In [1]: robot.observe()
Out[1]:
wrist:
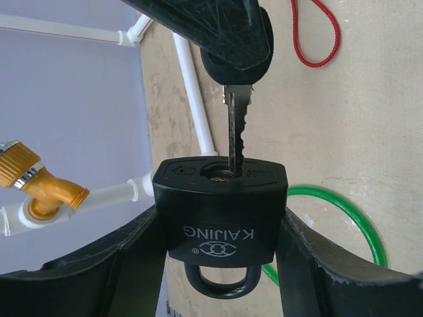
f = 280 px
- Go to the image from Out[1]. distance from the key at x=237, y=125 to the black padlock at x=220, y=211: 34 millimetres
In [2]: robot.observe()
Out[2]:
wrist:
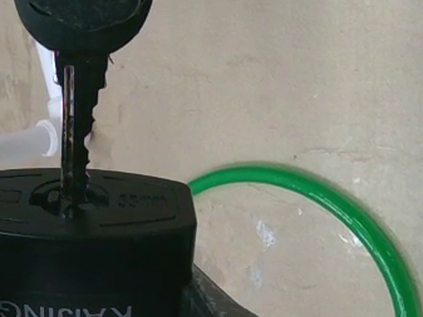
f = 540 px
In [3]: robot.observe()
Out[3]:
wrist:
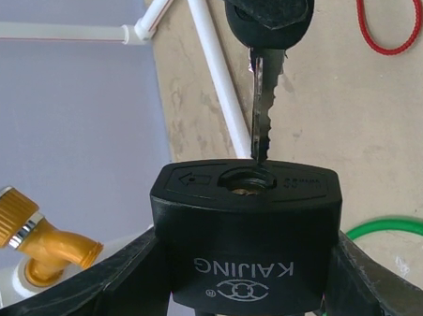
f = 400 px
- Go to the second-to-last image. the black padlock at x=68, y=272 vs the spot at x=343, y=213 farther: The spot at x=343, y=213
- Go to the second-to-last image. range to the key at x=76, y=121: 110 millimetres
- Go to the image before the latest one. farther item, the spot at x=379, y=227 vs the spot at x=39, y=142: The spot at x=39, y=142
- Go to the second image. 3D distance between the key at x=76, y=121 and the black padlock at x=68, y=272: 31 millimetres
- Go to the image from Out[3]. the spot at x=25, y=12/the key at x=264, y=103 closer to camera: The key at x=264, y=103
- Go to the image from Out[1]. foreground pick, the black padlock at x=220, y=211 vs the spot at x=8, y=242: The black padlock at x=220, y=211
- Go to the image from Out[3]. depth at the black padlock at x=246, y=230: 111 millimetres
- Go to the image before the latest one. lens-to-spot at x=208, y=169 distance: 422 millimetres
